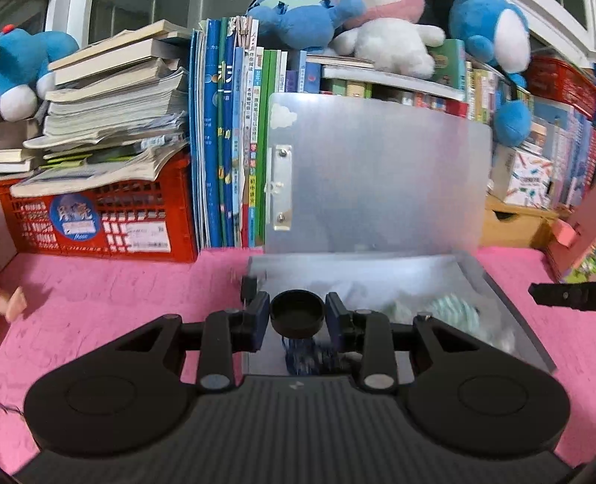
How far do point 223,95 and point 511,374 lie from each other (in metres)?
0.33

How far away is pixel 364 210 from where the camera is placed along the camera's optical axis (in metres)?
0.34

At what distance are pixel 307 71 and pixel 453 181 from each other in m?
0.24

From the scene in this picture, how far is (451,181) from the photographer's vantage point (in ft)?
1.09

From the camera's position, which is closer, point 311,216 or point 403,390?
point 403,390

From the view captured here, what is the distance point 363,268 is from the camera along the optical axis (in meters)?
0.33

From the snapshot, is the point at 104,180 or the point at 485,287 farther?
the point at 485,287

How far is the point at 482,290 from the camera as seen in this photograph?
0.996ft

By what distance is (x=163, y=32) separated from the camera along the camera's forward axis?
0.659 feet

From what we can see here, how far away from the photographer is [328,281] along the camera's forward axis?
0.32 metres

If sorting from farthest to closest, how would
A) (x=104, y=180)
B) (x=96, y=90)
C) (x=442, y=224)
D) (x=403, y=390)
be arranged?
(x=442, y=224), (x=96, y=90), (x=104, y=180), (x=403, y=390)

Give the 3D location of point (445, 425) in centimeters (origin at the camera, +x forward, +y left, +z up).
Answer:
(4.1, -3.0, -3.9)

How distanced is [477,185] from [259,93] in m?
0.32

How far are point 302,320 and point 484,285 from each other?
0.28 meters

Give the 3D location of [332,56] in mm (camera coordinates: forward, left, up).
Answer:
(295, -43, 221)

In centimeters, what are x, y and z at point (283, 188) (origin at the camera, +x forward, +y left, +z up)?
(32.0, 1.7, 5.3)

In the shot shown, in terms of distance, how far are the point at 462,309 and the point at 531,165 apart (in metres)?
0.35

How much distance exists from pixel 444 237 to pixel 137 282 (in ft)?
1.36

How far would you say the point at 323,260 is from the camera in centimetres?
32.3

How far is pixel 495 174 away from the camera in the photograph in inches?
15.72

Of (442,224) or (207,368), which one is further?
(442,224)

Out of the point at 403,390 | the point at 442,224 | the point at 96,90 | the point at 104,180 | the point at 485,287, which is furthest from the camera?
the point at 442,224

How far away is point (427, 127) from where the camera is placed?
312 mm
